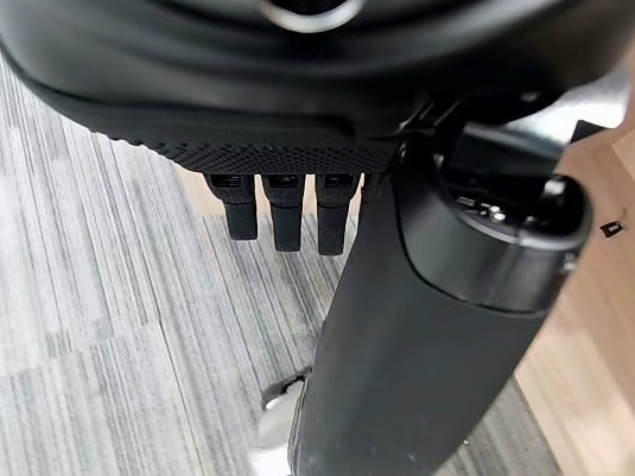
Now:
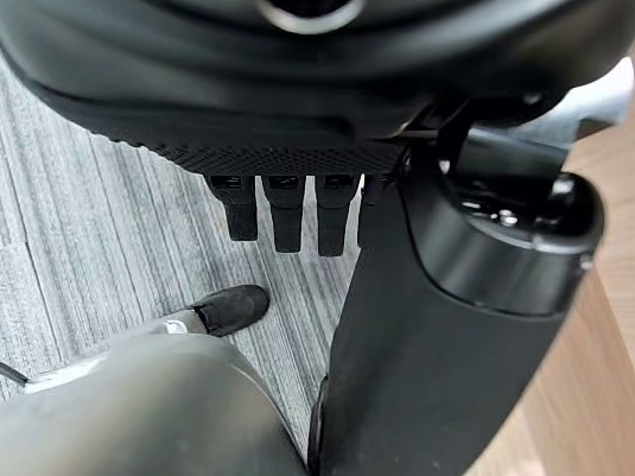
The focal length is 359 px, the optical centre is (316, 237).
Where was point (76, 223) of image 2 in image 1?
[200, 301]
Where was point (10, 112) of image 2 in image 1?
[142, 212]
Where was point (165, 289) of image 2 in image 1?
[276, 355]
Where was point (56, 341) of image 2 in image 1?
[186, 410]
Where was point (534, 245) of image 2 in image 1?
moved
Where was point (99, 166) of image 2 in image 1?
[215, 250]
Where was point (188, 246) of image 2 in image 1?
[293, 313]
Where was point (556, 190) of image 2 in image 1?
on the gripper
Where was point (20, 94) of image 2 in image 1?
[150, 197]
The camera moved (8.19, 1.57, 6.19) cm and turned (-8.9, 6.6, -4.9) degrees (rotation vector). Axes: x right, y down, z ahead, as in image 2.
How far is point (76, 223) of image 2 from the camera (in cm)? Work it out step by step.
In image 1: (200, 301)
Lens distortion: small
With the camera's turn undone = (200, 301) rotated by (8.9, -6.6, 4.9) degrees = (151, 234)
Shift in x = 151 - 76 = 75 px
Pixels from centre = 151 - 316 = -165 px
Depth = (focal length × move right - pixels from centre × move ahead) / shift = (359 × 8.19 - (-165) × 6.19) / 75 = (2940.21 - (-1021.35)) / 75 = 3961.56 / 75 = 52.8 cm
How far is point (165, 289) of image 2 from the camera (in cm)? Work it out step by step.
In image 1: (276, 355)
Lens distortion: small
With the camera's turn undone = (276, 355) rotated by (8.9, -6.6, 4.9) degrees = (228, 292)
Shift in x = 228 - 165 = 63 px
Pixels from centre = 228 - 316 = -88 px
Depth = (focal length × move right - pixels from centre × move ahead) / shift = (359 × 8.19 - (-88) × 6.19) / 63 = (2940.21 - (-544.72)) / 63 = 3484.93 / 63 = 55.3 cm
